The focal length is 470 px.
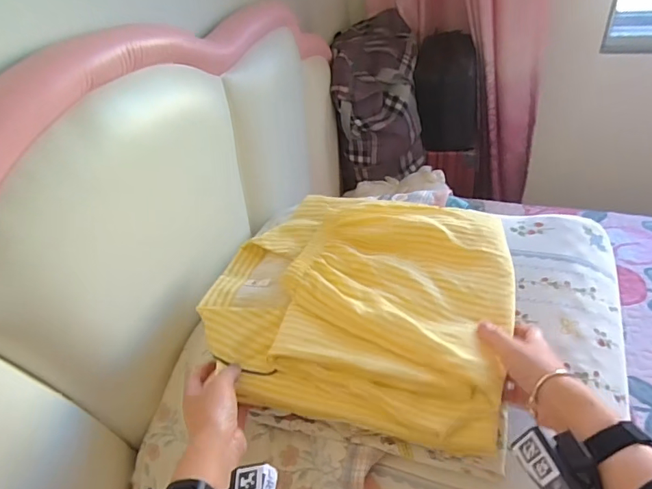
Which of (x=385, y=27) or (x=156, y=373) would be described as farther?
(x=385, y=27)

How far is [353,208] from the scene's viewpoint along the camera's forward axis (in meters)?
0.631

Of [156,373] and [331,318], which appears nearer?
[331,318]

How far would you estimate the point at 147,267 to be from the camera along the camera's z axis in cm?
58.8

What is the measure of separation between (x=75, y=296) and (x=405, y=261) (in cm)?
37.9

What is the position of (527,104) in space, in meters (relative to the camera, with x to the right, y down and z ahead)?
(0.583, -0.404, 1.328)

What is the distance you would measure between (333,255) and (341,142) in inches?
27.18

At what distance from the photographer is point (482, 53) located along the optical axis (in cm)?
125.9

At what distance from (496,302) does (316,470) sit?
27.0 centimetres

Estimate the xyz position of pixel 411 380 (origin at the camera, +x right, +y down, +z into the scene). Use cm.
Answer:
(8.6, 13.6, 46.5)

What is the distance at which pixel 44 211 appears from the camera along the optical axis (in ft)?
1.518

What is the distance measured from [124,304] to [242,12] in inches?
24.83

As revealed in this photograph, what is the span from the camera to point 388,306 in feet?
1.715

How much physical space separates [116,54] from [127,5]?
0.279m

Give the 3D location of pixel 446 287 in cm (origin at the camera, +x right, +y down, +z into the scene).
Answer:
(14.4, 5.1, 54.9)

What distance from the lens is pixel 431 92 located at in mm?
1209

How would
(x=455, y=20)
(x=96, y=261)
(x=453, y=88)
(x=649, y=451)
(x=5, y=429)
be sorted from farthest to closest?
(x=455, y=20)
(x=453, y=88)
(x=96, y=261)
(x=5, y=429)
(x=649, y=451)

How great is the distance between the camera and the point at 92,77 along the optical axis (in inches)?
19.64

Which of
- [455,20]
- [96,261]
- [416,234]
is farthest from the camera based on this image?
[455,20]

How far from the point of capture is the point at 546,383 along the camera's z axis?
41.3 centimetres

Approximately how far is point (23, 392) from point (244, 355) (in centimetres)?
21.8

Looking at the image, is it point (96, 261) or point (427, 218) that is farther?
point (427, 218)

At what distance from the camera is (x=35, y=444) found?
0.481 meters
